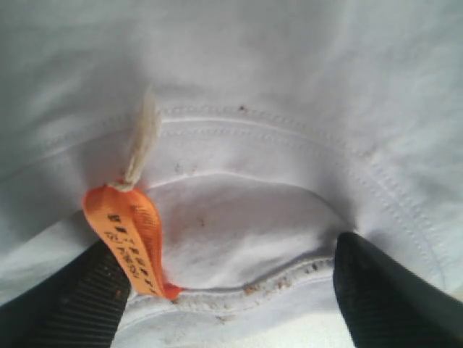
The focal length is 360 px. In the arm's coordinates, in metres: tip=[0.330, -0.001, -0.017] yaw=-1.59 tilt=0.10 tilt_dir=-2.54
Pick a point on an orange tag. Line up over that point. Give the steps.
Orange tag: at (124, 219)
Spot straight below the gripper: (235, 259)
Offset right in the image ~ -0.031 m
Offset up in the image ~ 0.027 m
Image right, in the arm's axes = (cos(yaw), sin(yaw)) = (cos(-1.59), sin(-1.59)) = (-0.019, -1.000)
Image up, in the arm's axes = (-sin(yaw), cos(yaw)) = (1.000, -0.019)
Move = offset right * image right + offset up * image up = -0.031 * (-0.019, -1.000) + 0.027 * (1.000, -0.019) = (0.028, 0.030) m
Goal = tip + move = (0.330, -0.001) + (0.028, 0.030) = (0.358, 0.029) m
Distance to move = sqrt(0.028**2 + 0.030**2) = 0.041 m
Lined up before the move (within 0.02 m)? 0.041 >= 0.02, so no
